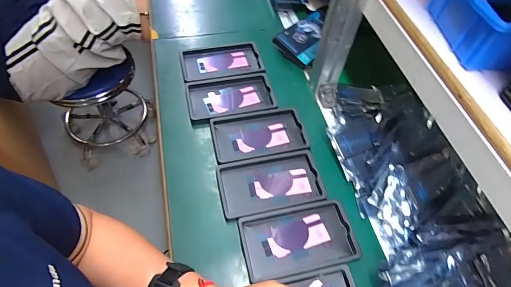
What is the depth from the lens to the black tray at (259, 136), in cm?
56.9
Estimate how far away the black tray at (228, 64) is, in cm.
66.6
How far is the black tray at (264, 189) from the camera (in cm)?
51.8
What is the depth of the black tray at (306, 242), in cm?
46.7
